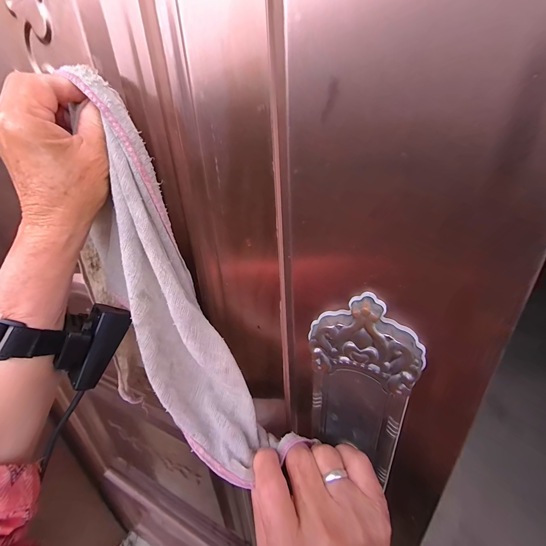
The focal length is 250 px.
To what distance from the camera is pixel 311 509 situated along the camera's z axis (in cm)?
15.4

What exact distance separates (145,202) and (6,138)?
0.084 metres

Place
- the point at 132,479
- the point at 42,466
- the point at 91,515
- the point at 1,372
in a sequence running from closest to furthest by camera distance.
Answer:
the point at 1,372 → the point at 42,466 → the point at 132,479 → the point at 91,515

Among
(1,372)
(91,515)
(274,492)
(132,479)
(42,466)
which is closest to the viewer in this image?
(274,492)

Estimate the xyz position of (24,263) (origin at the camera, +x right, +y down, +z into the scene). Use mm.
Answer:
(-176, -7, 178)

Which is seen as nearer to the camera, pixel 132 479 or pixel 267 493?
pixel 267 493

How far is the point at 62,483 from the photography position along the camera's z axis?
3.272 ft

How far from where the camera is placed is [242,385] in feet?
0.719

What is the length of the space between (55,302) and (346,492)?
0.246 meters

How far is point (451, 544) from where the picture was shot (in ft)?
2.379

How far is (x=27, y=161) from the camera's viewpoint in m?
0.164

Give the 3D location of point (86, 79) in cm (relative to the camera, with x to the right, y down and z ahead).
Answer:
(-13.7, -14.2, 18.5)

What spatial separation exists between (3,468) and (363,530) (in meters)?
0.251

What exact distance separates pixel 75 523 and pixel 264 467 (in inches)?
55.44

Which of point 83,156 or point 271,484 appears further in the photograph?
point 83,156

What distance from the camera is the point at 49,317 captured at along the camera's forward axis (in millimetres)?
193

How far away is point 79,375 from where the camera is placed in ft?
0.689

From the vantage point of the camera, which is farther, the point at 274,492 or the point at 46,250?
the point at 46,250

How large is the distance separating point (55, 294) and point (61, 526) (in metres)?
1.378

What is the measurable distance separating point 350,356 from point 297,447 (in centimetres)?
8.1

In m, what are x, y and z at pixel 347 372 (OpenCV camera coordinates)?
(0.053, 0.072, 0.182)

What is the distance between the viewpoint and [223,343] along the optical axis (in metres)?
0.232

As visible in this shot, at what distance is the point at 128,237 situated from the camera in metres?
0.204
